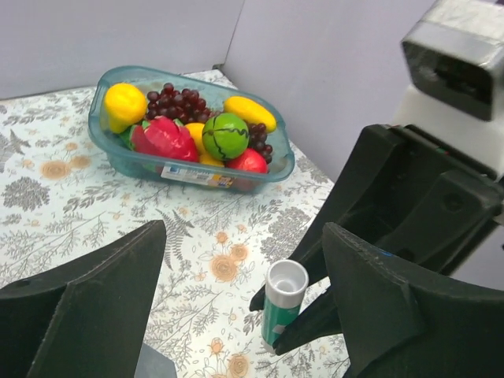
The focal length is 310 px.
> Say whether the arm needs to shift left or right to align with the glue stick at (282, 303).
Right
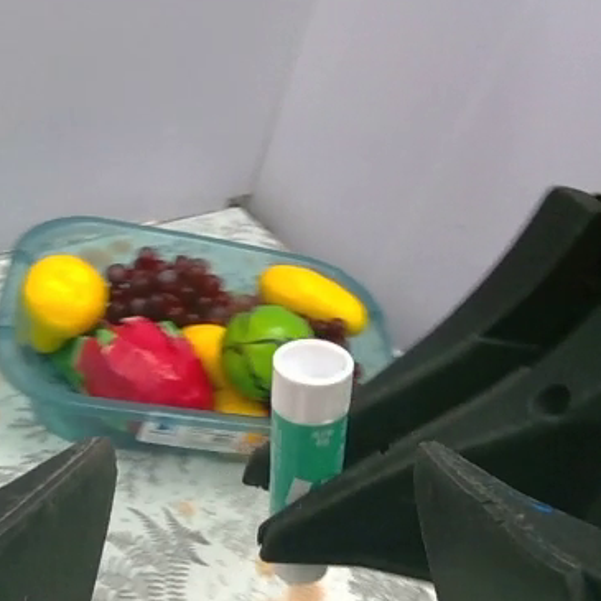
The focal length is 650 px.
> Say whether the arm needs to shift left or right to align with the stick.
Right
